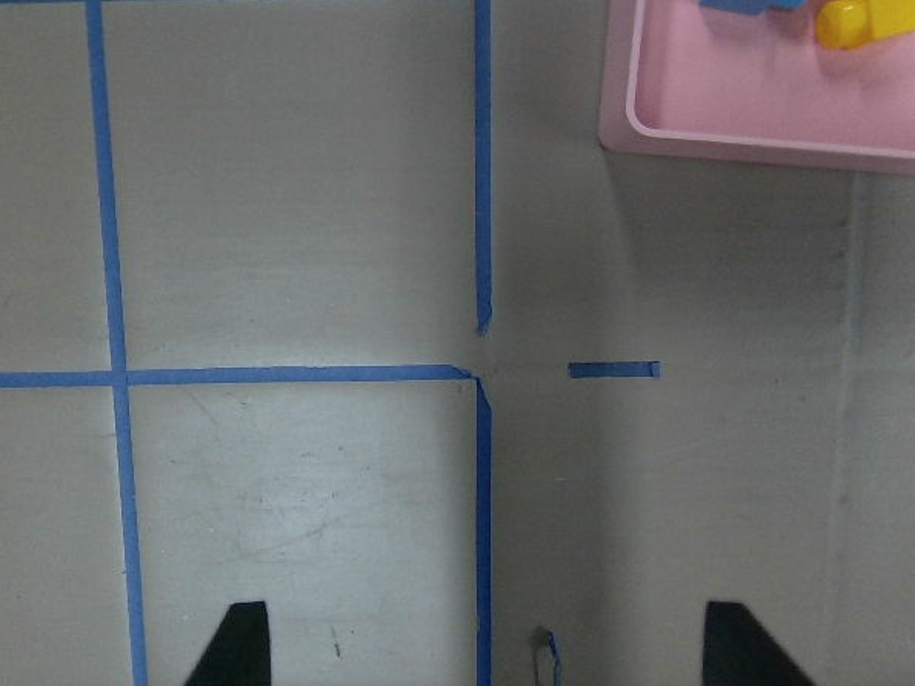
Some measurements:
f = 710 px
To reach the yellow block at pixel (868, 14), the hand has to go right.
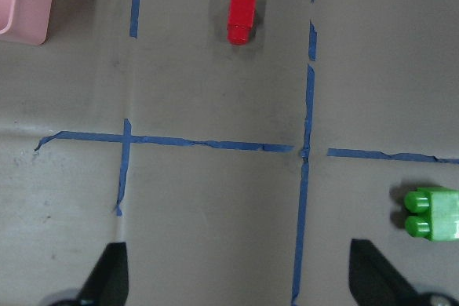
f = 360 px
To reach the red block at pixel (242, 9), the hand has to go right.
